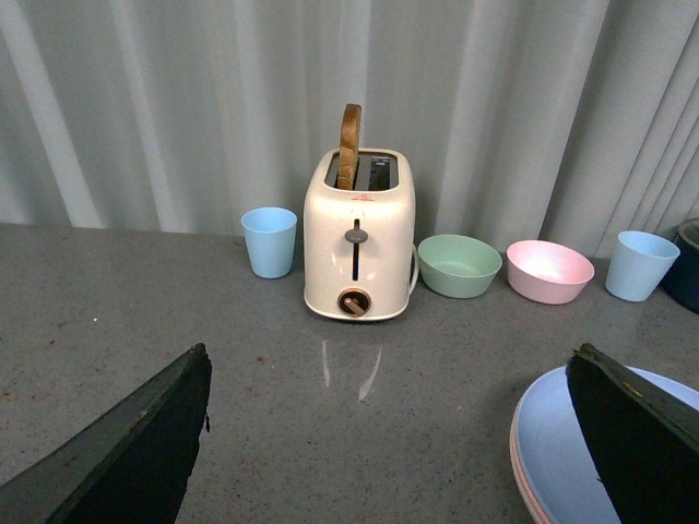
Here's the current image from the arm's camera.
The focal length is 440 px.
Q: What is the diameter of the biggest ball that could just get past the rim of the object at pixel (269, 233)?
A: 0.074 meters.
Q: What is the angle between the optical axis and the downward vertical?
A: 60°.
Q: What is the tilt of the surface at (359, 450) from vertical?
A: 90°.
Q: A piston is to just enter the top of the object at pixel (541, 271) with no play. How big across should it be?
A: 0.104 meters.
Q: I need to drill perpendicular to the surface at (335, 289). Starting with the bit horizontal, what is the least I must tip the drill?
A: 0°.
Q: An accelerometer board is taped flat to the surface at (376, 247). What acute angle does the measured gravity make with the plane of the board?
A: 2°.
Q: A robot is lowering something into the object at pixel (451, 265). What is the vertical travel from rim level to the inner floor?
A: 0.040 meters.
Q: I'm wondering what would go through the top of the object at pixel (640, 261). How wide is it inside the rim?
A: 0.072 meters.
